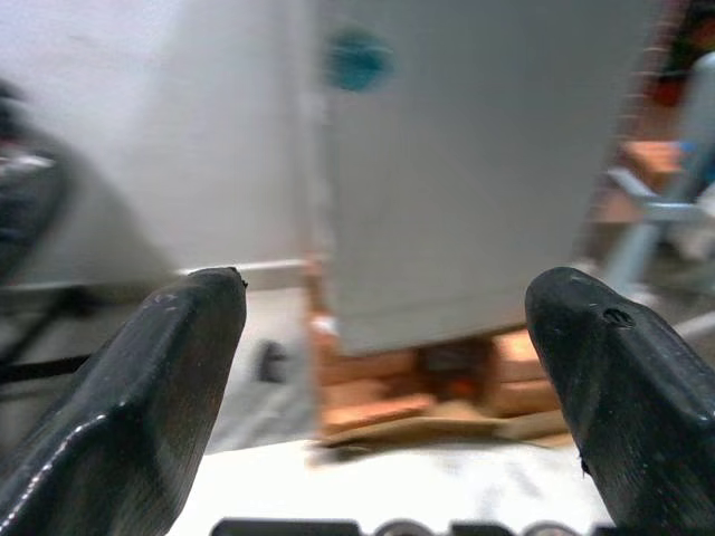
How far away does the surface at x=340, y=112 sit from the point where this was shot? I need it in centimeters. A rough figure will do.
56 centimeters.

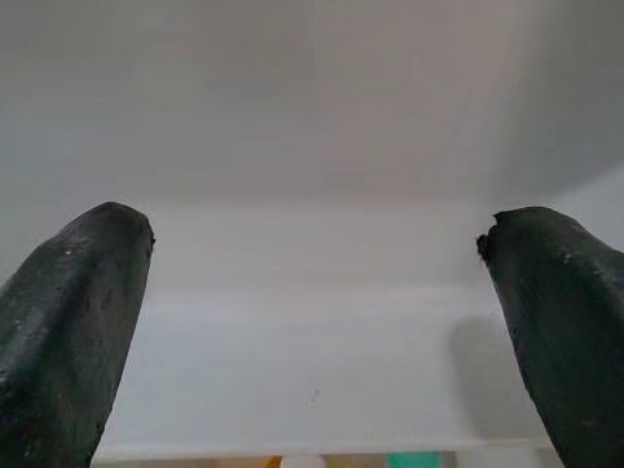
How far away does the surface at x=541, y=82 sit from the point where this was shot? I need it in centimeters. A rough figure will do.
14 centimeters.

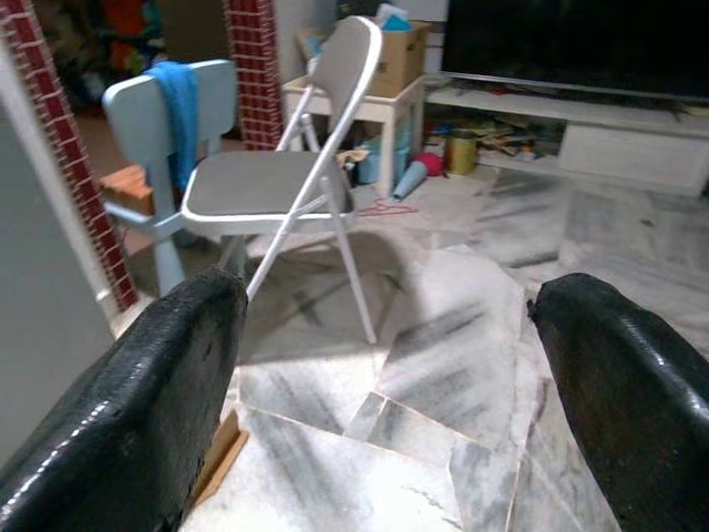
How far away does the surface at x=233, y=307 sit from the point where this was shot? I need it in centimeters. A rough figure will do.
9 centimeters.

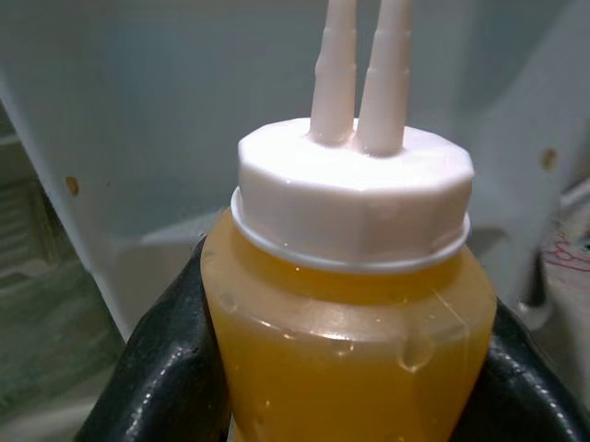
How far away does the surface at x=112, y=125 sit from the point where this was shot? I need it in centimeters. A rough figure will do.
27 centimeters.

